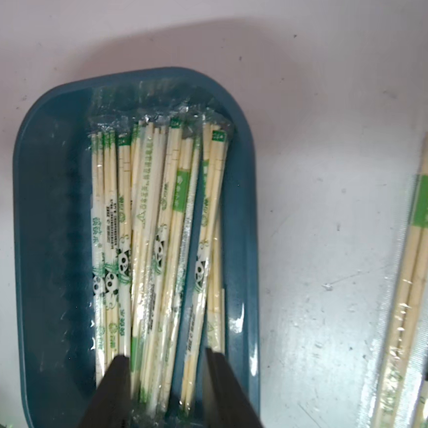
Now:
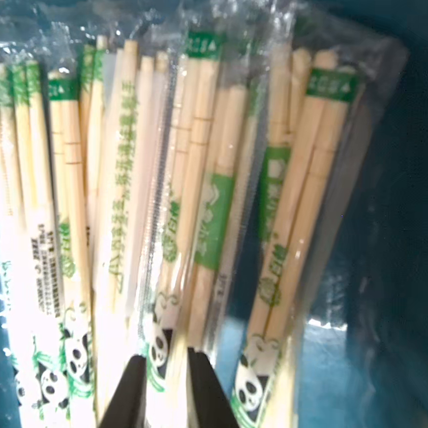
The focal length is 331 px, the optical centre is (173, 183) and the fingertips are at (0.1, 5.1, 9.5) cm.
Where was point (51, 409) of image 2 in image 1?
[109, 295]
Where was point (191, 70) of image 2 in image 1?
[172, 132]
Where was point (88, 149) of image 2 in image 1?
[133, 165]
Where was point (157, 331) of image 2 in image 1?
[158, 244]
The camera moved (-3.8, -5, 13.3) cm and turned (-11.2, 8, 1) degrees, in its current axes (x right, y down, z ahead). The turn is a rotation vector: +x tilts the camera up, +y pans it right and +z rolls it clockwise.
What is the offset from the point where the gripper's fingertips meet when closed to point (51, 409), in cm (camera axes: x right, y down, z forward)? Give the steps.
Match in image 1: (109, 295)
Lens distortion: small
Without the rotation = (109, 295) rotated by (11.2, -8, -1) degrees = (65, 231)
Disparity in y = 231 - 409 = -178 px
Pixels from centre = 231 - 183 = 48 px
Depth = (focal length · move down - pixels from centre · move ahead) / disparity = (331 · (-5) - 48 · 13.3) / (-178) = (-1655 - 638.4) / (-178) = -2293.4 / (-178) = 12.9 cm
Right of the camera ≈ -4.8 cm
Down from the camera ≈ 8.2 cm
From the fingertips = (right, down, depth) - fingertips = (-4.8, 8.2, 12.9) - (0.1, 5.1, 9.5) = (-4.9, 3.1, 3.4) cm
Would closing now pinch that exact spot? no
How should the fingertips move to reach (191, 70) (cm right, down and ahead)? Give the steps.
Match in image 1: (172, 132)
Lens distortion: small
Without the rotation = (172, 132) rotated by (11.2, -8, -1) degrees = (123, 62)
Disparity in x = 123 - 191 = -68 px
Pixels from centre = 123 - 173 = -50 px
Depth = (focal length · move right - pixels from centre · move ahead) / disparity = (331 · (-3.8) - (-50) · 13.3) / (-68) = (-1257.8 - (-665)) / (-68) = -592.8 / (-68) = 8.7 cm
Right of the camera ≈ 0.5 cm
Down from the camera ≈ -2.8 cm
From the fingertips = (right, down, depth) - fingertips = (0.5, -2.8, 8.7) - (0.1, 5.1, 9.5) = (0.4, -7.9, -0.8) cm
Would closing now pinch that exact spot? no
